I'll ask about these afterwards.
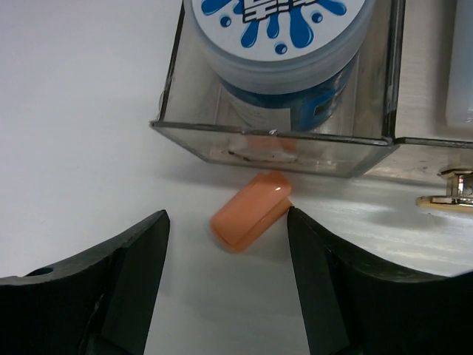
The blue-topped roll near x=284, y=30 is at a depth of 8cm.
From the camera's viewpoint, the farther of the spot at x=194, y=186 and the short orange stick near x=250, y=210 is the spot at x=194, y=186.
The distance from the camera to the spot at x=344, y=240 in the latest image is 10cm.
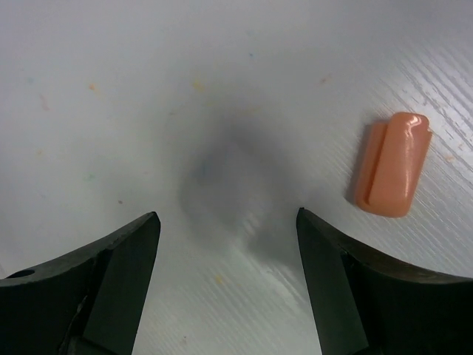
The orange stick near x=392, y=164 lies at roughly 12cm from the camera.
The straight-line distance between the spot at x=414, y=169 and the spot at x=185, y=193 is 12cm.
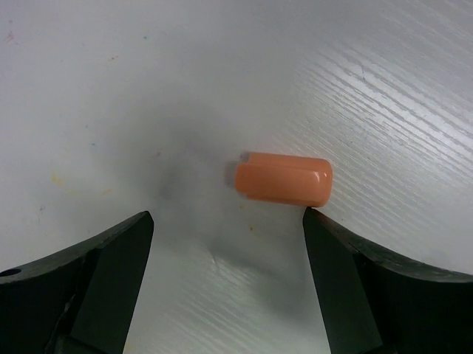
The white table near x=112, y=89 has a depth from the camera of 15cm.
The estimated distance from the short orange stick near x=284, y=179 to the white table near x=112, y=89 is 10cm.
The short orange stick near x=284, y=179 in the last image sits 13cm from the camera.
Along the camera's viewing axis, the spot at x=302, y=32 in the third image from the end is 8cm out.
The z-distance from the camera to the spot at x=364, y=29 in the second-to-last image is 13cm.
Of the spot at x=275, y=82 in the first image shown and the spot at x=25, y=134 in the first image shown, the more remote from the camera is the spot at x=25, y=134 in the first image shown.
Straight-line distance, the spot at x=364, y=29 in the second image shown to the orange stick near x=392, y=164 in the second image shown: 6cm.
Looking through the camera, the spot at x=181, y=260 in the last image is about 16cm away.
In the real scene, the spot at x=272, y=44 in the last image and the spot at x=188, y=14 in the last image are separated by 4cm, point to point.
